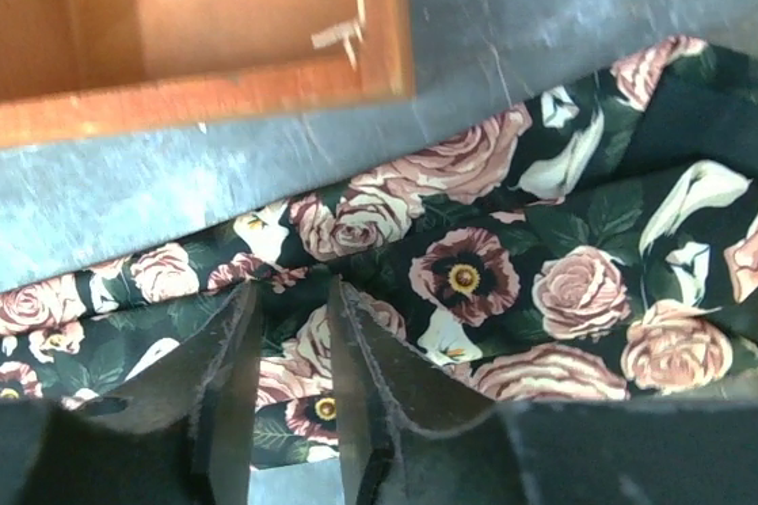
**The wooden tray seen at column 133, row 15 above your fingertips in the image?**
Yes.

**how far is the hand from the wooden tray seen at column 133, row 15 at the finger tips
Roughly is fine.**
Something like 8 cm.

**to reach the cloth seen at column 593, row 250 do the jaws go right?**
yes

